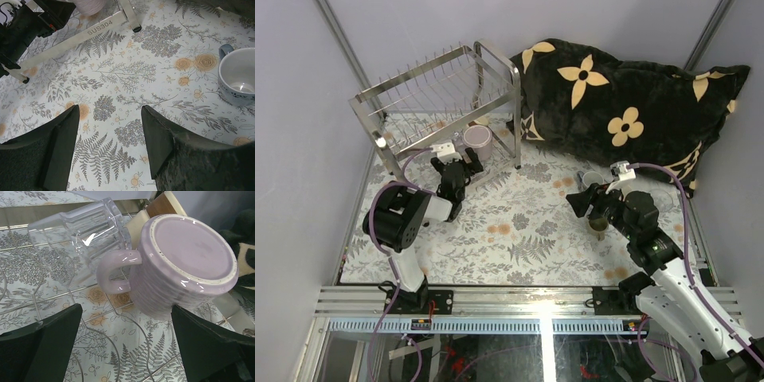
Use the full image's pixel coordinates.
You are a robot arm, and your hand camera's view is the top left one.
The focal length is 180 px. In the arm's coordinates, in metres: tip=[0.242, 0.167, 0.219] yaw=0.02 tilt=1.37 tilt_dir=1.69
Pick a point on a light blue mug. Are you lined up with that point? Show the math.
Light blue mug: pixel (239, 73)
Spot straight below the gripper: (164, 145)
Error right in the picture: about 0.138 m
Error up in the picture: about 0.093 m
Picture right, in the arm's axes = (cos(yaw), sin(yaw)) = (cos(0.02), sin(0.02)) = (1.000, 0.020)
Picture up, in the arm's axes = (-sin(yaw), cos(yaw)) = (-0.020, 1.000)
Move = error right * picture right + error up * picture up = 0.138 * (1.000, 0.020) + 0.093 * (-0.020, 1.000) = (0.136, 0.096) m
Goal = tip + move = (0.242, 0.167) + (0.136, 0.096) = (0.378, 0.263) m
Length of the move = sqrt(0.136^2 + 0.096^2) = 0.166 m
Lined up (within 0.02 m)? 0.166 >= 0.02, so no
